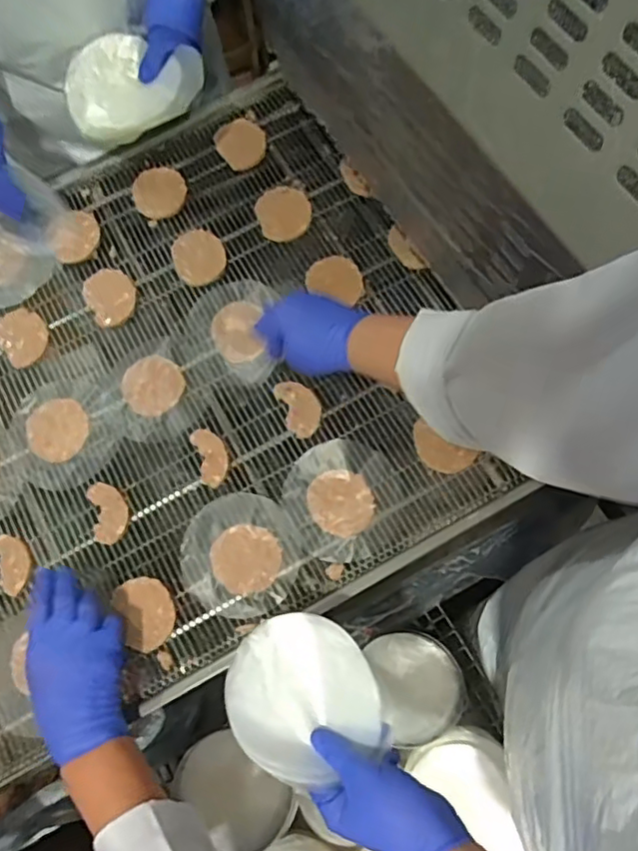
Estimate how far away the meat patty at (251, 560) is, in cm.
61.4
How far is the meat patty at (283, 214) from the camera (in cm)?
72.2
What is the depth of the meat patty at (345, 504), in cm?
62.1
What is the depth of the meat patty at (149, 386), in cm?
67.4
